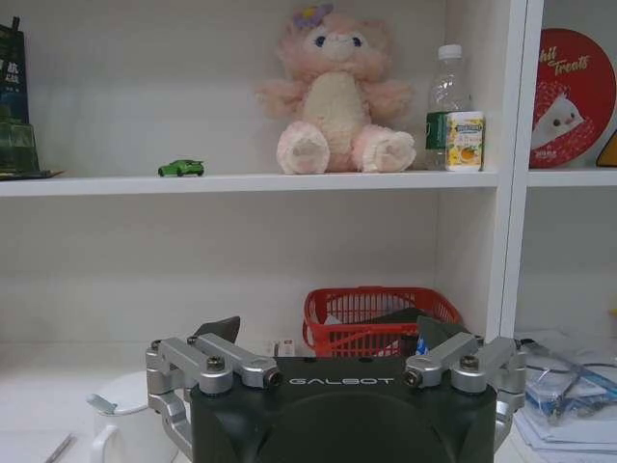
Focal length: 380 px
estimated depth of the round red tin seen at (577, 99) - 60.6 centimeters.
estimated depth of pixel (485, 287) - 51.8 centimeters.
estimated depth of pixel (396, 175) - 47.7 centimeters.
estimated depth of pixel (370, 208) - 72.5 centimeters.
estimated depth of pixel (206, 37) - 66.9 centimeters.
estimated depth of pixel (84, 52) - 68.0 centimeters.
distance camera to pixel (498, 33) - 46.6 centimeters.
